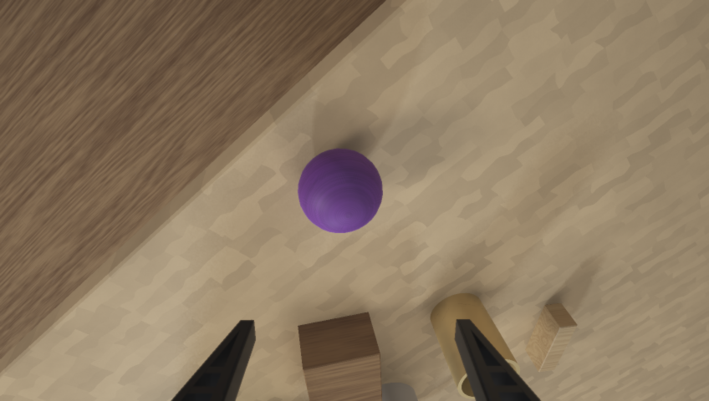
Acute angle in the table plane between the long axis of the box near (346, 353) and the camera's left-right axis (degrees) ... 87
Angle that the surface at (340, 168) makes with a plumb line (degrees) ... 26
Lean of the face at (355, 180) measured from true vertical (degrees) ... 41
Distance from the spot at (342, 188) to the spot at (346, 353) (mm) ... 177
